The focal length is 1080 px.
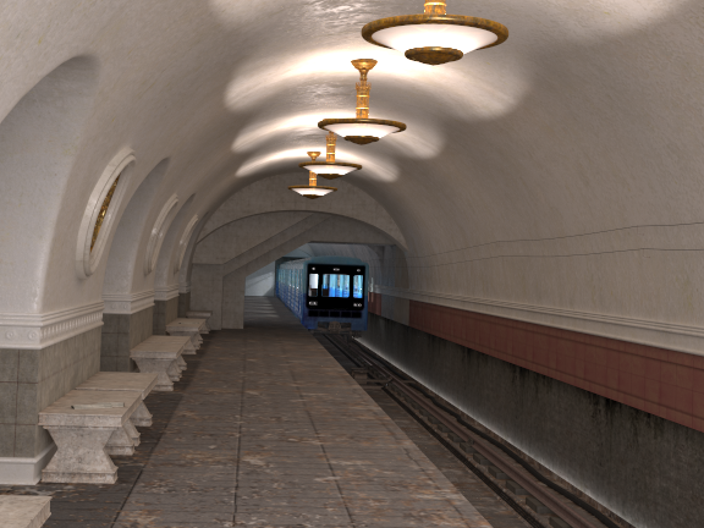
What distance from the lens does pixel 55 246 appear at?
8.00 metres

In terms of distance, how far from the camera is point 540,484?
46.3ft

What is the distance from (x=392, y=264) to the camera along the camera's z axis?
31.1 meters

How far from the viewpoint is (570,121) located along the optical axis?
11.1 metres

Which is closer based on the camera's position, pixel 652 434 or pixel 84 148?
pixel 84 148

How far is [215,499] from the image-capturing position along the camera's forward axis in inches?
298

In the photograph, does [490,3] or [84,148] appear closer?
[84,148]

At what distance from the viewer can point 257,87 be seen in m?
12.4

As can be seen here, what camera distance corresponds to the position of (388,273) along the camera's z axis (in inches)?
1264

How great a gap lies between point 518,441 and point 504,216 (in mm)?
3450

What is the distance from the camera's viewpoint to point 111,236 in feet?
36.1

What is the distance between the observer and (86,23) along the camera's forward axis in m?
5.78

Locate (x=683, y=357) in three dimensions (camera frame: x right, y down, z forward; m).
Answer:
(3.10, 0.87, 10.32)

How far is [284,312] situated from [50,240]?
33.3 meters

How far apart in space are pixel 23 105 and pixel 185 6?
4.18ft

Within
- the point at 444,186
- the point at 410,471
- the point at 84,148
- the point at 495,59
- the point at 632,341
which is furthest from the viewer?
the point at 444,186

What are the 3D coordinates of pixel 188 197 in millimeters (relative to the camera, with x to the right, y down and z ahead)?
(-2696, -1101, 17779)

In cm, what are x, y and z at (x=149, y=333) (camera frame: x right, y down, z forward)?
(-312, 106, 1666)

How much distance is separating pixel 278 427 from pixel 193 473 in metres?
2.71

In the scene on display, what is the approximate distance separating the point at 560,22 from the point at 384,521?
14.4 ft

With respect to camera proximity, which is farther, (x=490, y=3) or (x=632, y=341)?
(x=632, y=341)

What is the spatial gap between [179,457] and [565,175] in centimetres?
580

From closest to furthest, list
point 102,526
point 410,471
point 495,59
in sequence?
point 102,526
point 410,471
point 495,59
